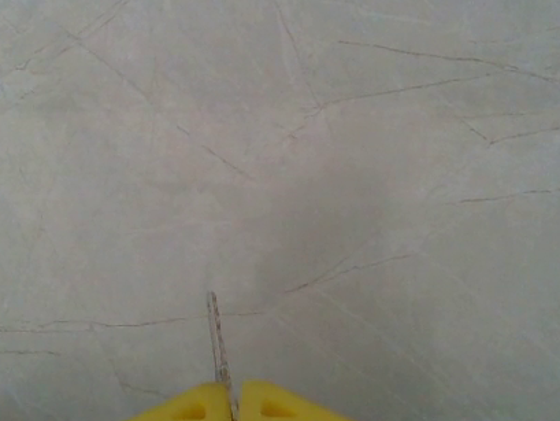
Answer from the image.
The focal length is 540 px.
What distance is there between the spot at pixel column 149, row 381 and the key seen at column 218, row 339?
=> 0.9 inches
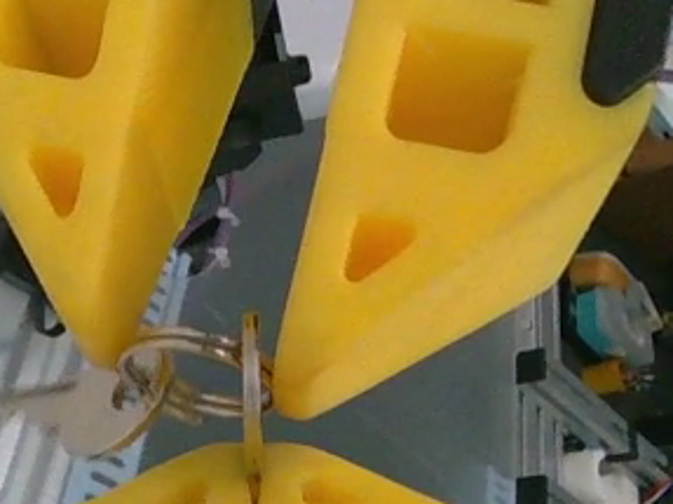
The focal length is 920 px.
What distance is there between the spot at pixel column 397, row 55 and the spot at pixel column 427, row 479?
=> 25.4 inches
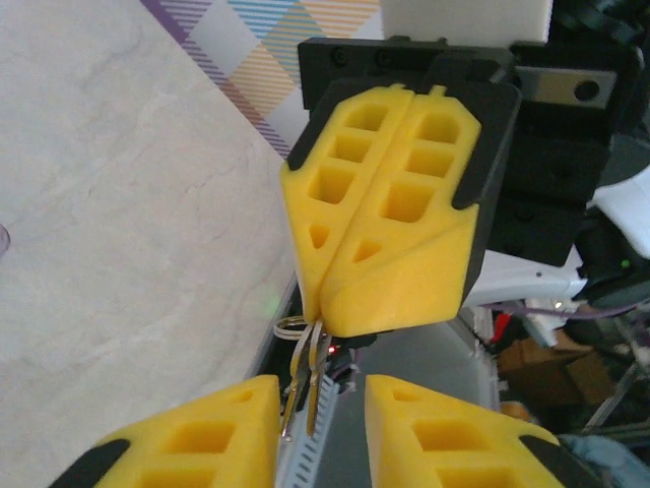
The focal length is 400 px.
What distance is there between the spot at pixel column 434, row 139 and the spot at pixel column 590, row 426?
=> 148.0 inches
